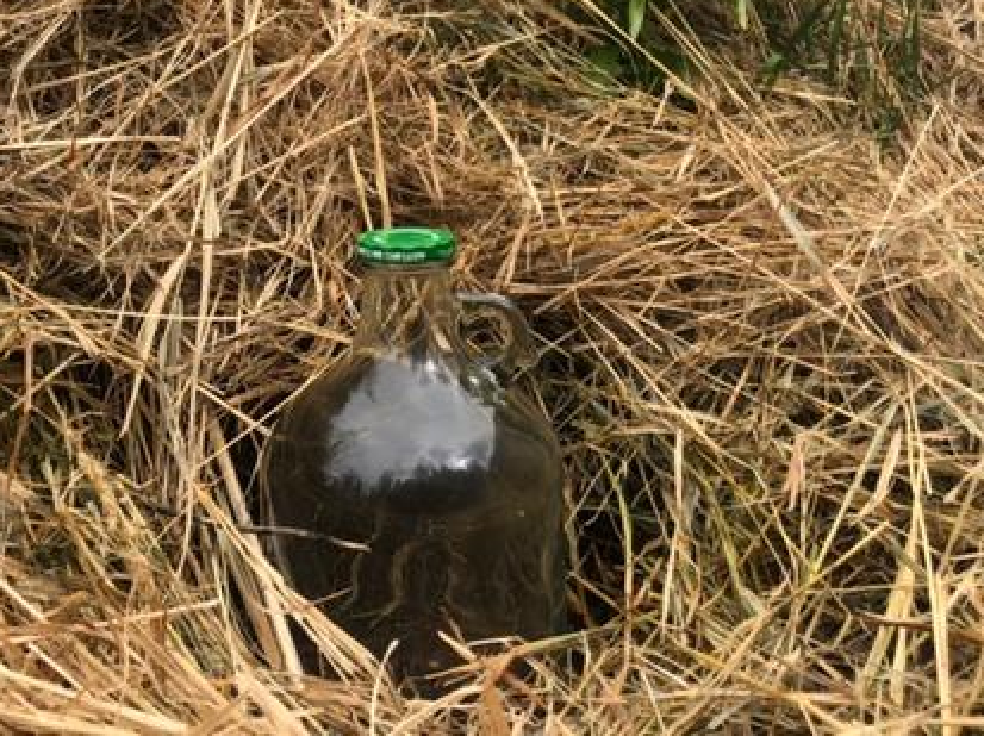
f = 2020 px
**Please work out how wide the glass jug is. I need it in cm.**
Roughly 15.9cm.

